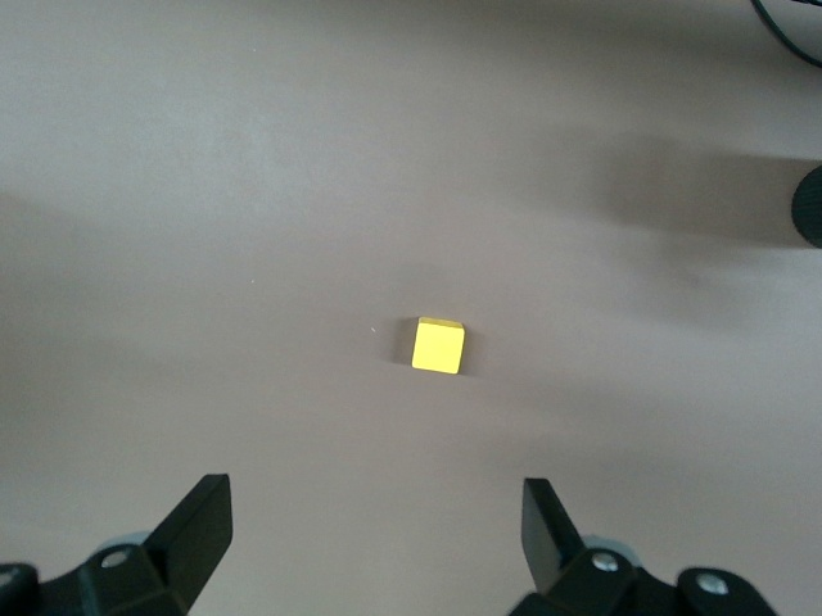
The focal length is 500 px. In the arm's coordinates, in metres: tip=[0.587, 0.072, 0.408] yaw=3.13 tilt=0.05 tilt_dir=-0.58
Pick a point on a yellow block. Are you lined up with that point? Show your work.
Yellow block: at (438, 347)
Going straight down, the gripper lands at: (415, 329)
Error right in the image ≈ 0.025 m
Error up in the image ≈ -0.015 m
Image right, in the arm's axes = (cos(yaw), sin(yaw)) = (cos(3.13), sin(3.13)) = (-1.000, 0.012)
Image up, in the arm's axes = (-sin(yaw), cos(yaw)) = (-0.012, -1.000)
Move = error right * image right + error up * image up = 0.025 * (-1.000, 0.012) + (-0.015) * (-0.012, -1.000) = (-0.025, 0.015) m
Target = tip + move = (0.587, 0.072) + (-0.025, 0.015) = (0.562, 0.087) m
Distance to move = sqrt((-0.025)^2 + 0.015^2) = 0.029 m
Lined up (within 0.02 m)? 0.029 >= 0.02, so no
